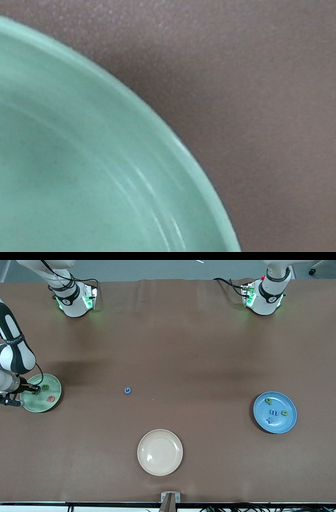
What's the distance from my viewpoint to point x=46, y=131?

I'd estimate 13.2 cm.

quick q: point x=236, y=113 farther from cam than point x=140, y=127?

Yes.

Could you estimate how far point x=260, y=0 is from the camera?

The camera is 14.6 cm from point x=260, y=0.

